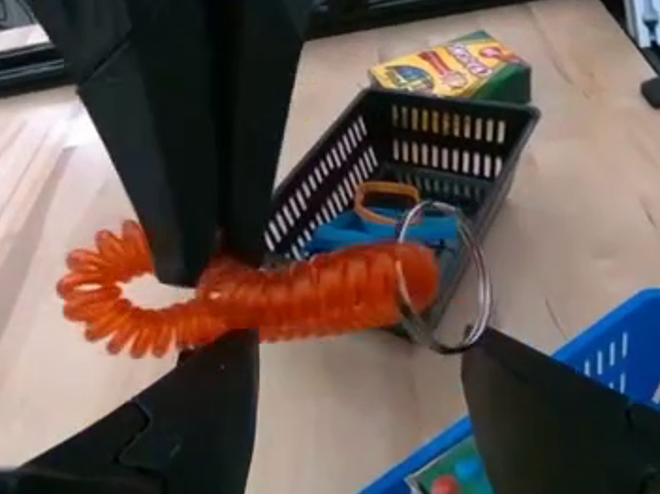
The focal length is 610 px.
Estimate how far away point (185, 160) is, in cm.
8.8
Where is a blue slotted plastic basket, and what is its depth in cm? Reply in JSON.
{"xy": [657, 350], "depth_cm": 24.3}
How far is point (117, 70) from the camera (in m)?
0.086
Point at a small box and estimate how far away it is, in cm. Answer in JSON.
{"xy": [469, 68], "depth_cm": 43.7}
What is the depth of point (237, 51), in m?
0.089
